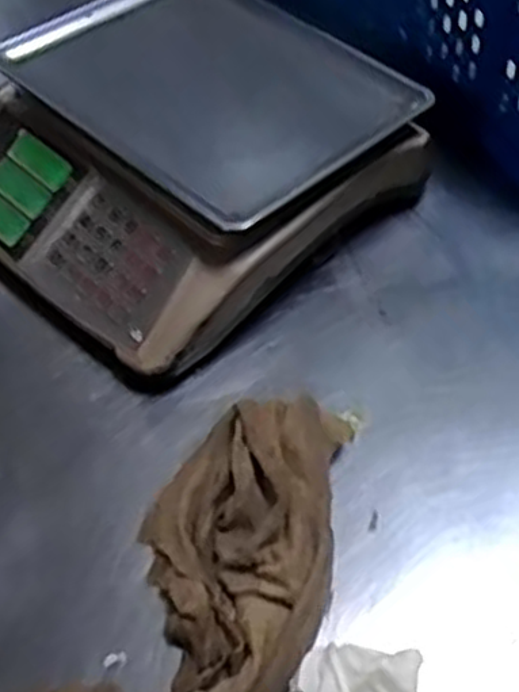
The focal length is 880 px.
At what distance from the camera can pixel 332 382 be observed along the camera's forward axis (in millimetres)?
707

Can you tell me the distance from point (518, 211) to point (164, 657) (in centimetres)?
50.7

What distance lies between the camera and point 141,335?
2.278 feet

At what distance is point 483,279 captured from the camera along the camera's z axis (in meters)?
0.769

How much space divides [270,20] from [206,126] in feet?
0.442

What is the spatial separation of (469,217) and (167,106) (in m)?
0.295

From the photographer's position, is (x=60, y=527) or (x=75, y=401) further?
(x=75, y=401)

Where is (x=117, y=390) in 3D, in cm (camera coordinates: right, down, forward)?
(-11.0, 3.5, 71.1)

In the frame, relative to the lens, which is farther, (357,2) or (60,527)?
(357,2)

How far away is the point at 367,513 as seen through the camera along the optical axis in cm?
62.5

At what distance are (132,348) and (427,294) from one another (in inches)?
10.09

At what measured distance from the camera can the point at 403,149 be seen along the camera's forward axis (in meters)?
0.763

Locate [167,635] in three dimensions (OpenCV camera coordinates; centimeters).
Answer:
(-5.8, 18.6, 58.1)

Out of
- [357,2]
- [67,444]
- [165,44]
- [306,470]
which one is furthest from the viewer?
[357,2]

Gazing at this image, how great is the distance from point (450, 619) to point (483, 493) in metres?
0.099

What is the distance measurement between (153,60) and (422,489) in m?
0.470

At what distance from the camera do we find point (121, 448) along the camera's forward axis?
2.220 feet

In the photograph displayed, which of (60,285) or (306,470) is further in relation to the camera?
(60,285)

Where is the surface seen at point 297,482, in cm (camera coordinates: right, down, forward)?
(2.7, 9.4, 60.7)

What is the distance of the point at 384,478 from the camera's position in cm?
64.2

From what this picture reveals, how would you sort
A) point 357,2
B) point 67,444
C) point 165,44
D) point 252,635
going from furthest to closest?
point 357,2, point 165,44, point 67,444, point 252,635

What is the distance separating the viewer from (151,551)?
62.0 cm

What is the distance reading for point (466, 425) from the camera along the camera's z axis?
0.666 m
